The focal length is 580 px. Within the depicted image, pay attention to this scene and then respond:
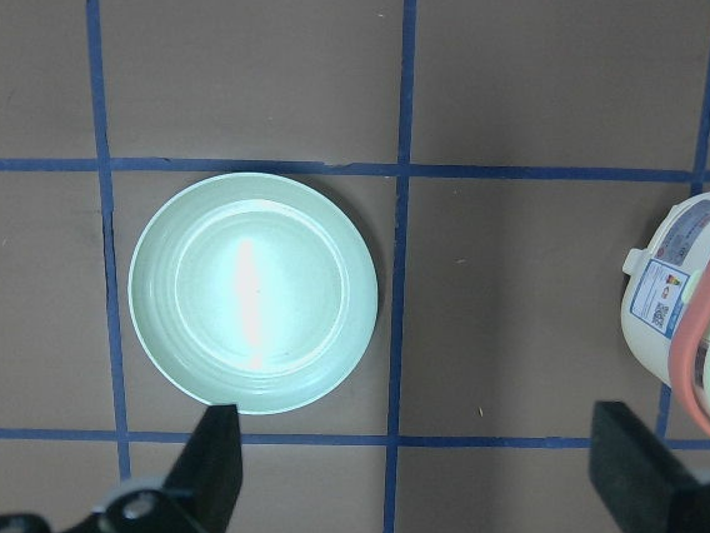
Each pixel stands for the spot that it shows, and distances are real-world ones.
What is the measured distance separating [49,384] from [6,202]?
15.6cm

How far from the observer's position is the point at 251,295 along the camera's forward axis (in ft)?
1.583

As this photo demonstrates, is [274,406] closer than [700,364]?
No

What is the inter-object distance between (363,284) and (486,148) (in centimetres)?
15.0

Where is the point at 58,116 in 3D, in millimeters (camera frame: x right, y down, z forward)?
(-237, -119, 469)

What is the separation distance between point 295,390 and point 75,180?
248 mm

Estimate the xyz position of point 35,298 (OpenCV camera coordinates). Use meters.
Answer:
(-0.266, 0.027, 0.488)

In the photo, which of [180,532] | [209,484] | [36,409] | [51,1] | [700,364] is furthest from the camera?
[36,409]

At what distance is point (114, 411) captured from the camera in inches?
19.64

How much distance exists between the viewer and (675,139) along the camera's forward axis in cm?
47.0

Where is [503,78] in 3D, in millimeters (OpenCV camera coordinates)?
(118, -150, 463)

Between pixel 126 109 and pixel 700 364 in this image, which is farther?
pixel 126 109

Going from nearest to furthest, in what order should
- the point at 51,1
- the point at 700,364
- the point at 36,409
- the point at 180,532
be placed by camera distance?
the point at 180,532 < the point at 700,364 < the point at 51,1 < the point at 36,409

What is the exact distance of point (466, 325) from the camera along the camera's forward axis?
0.488 m

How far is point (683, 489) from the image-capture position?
107 mm

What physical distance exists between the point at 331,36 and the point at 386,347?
0.255 m

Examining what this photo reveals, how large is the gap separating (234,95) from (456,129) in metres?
0.180

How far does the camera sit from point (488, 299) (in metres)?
0.486

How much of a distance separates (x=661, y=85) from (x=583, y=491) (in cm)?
34.9

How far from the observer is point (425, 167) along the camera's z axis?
0.473m

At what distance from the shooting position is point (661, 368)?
0.396 meters

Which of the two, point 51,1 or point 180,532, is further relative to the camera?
point 51,1

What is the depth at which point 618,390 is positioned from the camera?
0.493 metres
